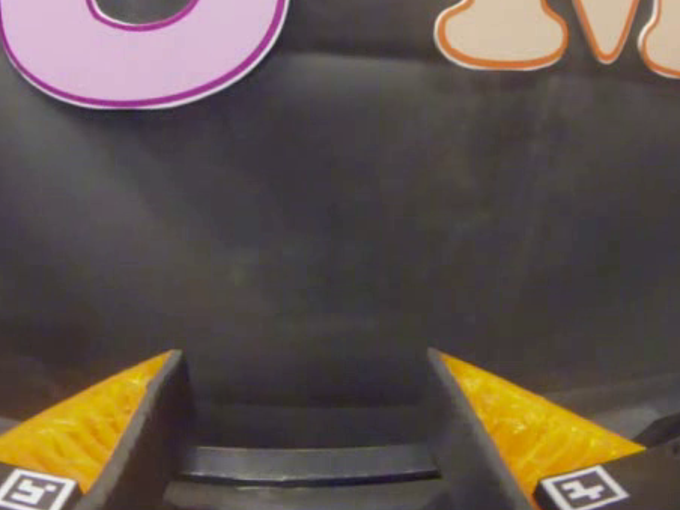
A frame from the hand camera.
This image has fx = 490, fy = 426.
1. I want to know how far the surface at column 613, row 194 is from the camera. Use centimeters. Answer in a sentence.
Relative to the camera, the surface at column 613, row 194 sits at a depth of 38.6 centimeters.
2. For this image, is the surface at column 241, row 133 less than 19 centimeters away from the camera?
Nope
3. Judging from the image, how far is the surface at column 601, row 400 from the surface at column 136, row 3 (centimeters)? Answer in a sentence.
The straight-line distance between the surface at column 601, row 400 and the surface at column 136, row 3 is 64.8 centimeters.
